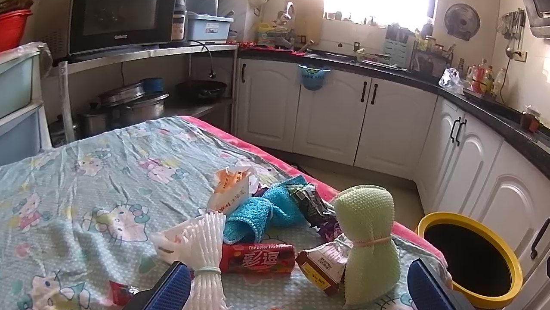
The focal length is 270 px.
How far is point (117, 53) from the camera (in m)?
0.663
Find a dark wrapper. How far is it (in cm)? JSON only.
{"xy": [312, 202], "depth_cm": 37.4}
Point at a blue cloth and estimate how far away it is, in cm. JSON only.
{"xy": [257, 212], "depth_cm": 32.0}
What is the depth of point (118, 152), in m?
0.503
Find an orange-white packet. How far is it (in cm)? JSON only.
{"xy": [231, 189], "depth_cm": 34.8}
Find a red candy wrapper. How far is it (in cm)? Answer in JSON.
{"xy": [257, 259], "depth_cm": 28.9}
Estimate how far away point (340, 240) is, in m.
0.319
